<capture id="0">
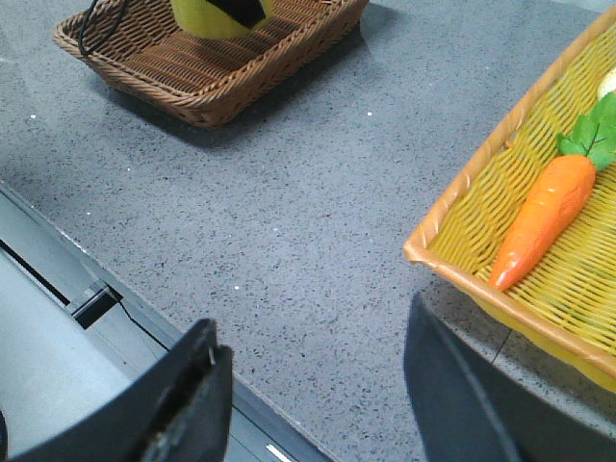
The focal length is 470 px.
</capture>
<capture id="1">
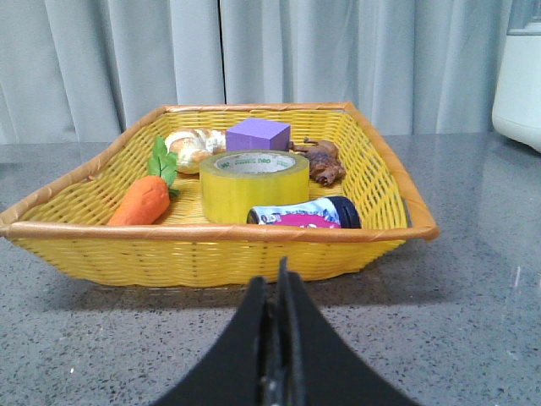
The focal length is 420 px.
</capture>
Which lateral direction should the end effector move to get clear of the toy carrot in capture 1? right
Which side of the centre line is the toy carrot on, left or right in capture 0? right
